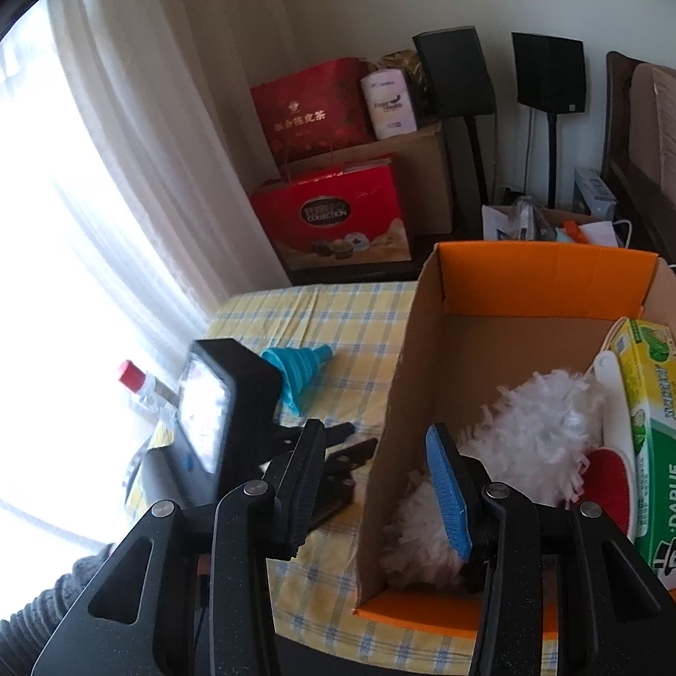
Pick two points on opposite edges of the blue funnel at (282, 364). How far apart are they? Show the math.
True size ~ 5.7 cm
Endpoints: (261, 353), (310, 379)
Apparent size = sqrt((310 - 261)**2 + (379 - 353)**2) = 55 px
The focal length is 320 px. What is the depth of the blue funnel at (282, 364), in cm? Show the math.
Depth = focal length * true size / apparent size = 320 * 5.7 / 55 = 33.2 cm
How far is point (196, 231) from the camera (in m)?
0.478
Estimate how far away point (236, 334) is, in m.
0.426
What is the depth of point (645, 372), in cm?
18.8
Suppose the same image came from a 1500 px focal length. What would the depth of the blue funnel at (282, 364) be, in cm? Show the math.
Depth = focal length * true size / apparent size = 1500 * 5.7 / 55 = 155.5 cm
